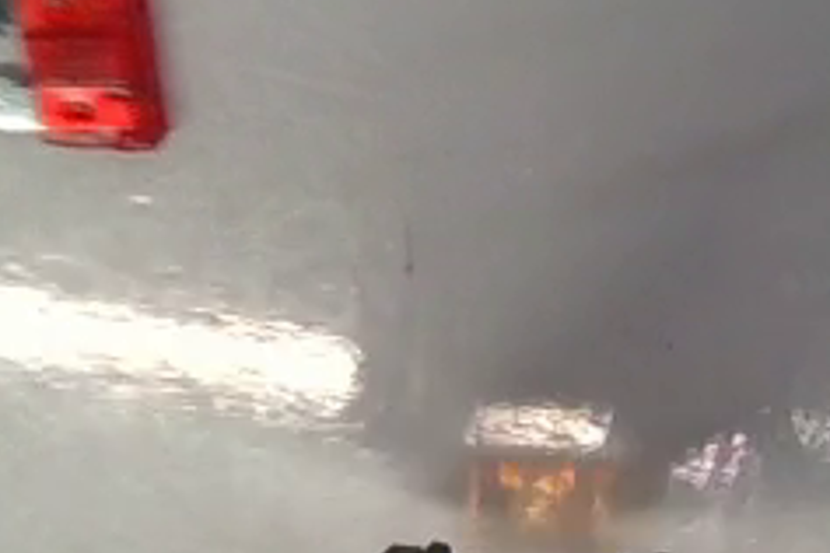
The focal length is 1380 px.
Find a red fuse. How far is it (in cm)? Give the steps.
Location: (82, 1)
Endpoints: (25, 61), (156, 39)
Size in pixels = √((156 − 25)² + (61 − 39)²) = 133 px
True size ≈ 1.3 cm
Depth = focal length × true size ÷ size in pixels = 1380 × 1.3 ÷ 133 = 13.5 cm
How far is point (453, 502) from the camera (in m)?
0.16
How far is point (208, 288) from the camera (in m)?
0.15
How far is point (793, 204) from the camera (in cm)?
14.2
